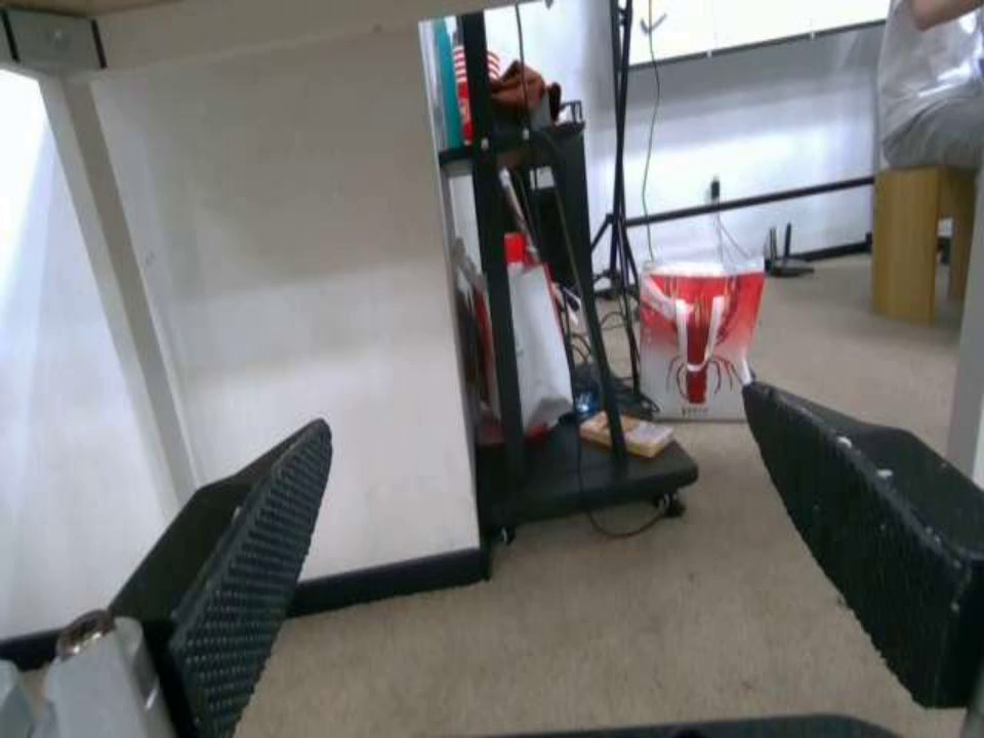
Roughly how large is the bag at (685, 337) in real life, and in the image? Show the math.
Real size ≈ 26.3 cm
Opposite edges: (641, 337), (751, 339)
Size in pixels = √((751 - 641)² + (339 - 337)²) = 110 px
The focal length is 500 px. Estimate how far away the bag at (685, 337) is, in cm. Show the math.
Depth = focal length · real size / size in pixels = 500 · 26.3 / 110 = 119.5 cm
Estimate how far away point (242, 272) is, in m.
0.767
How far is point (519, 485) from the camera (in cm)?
98.4
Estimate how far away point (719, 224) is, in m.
2.864
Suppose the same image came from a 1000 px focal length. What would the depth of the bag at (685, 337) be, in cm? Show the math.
Depth = focal length · real size / size in pixels = 1000 · 26.3 / 110 = 239.1 cm
